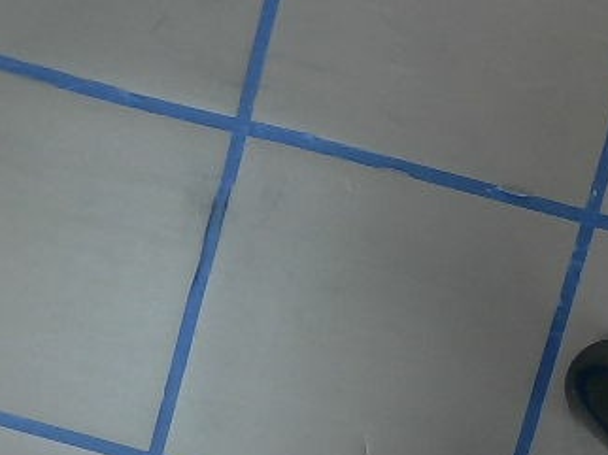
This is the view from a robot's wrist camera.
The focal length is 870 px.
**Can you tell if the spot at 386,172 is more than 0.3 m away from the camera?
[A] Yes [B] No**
A

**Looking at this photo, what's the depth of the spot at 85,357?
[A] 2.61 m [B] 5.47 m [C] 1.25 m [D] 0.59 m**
D

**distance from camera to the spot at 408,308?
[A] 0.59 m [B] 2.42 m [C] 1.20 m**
A

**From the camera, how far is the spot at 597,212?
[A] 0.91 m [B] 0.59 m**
B

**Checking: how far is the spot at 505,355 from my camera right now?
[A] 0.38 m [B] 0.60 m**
B

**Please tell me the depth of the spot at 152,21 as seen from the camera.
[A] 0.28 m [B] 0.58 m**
B

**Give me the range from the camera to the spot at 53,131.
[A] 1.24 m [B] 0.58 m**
B

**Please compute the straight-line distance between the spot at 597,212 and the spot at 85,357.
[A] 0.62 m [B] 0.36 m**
B

